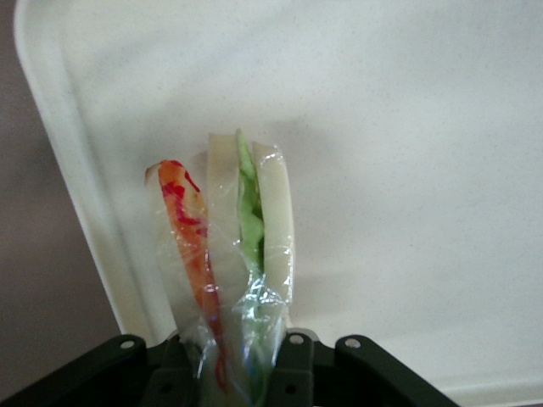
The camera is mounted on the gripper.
[INFO] measured depth of the spot at <330, 335>: 19.9 cm
[INFO] measured depth of the spot at <30, 78>: 13.6 cm
[INFO] measured depth of the spot at <425, 392>: 8.2 cm
[INFO] measured depth of the spot at <382, 169>: 16.2 cm
[INFO] measured depth of the spot at <518, 218>: 17.5 cm
[INFO] measured depth of the spot at <209, 141>: 14.4 cm
[INFO] distance camera to the spot at <459, 303>: 19.5 cm
[INFO] the spot at <330, 335> to the spot at <382, 169> dist: 10.5 cm
